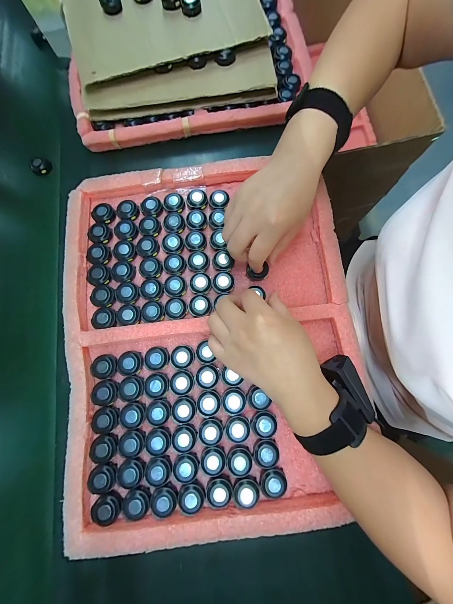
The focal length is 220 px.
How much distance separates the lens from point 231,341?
0.23 meters

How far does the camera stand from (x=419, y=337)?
0.21 meters

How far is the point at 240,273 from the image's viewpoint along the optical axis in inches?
12.14

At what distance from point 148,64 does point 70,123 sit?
171 millimetres

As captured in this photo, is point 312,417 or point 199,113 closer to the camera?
point 312,417

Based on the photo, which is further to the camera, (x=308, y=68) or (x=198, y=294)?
(x=308, y=68)

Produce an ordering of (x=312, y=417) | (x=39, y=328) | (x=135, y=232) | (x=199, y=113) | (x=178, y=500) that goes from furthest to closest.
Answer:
1. (x=39, y=328)
2. (x=199, y=113)
3. (x=135, y=232)
4. (x=178, y=500)
5. (x=312, y=417)

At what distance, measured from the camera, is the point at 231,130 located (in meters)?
0.37

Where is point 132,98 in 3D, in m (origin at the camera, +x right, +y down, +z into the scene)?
(-0.140, -0.306, 0.332)

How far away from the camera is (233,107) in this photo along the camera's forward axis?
0.35 m

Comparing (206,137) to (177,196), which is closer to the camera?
(177,196)

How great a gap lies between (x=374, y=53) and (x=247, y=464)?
0.46 m

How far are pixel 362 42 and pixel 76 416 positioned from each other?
50.6 centimetres

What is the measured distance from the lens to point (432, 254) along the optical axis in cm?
20.1

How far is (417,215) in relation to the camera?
213mm

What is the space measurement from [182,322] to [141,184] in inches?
8.31

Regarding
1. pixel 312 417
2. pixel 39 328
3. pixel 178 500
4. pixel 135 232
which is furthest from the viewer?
pixel 39 328

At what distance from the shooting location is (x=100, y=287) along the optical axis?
29.4cm

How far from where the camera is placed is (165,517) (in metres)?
0.24

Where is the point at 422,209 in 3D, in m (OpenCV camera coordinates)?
(0.185, -0.087, 0.209)

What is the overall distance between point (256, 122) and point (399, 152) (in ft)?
1.21

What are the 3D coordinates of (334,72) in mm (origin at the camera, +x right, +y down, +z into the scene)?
(119, -253, 243)

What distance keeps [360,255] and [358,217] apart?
0.50 m
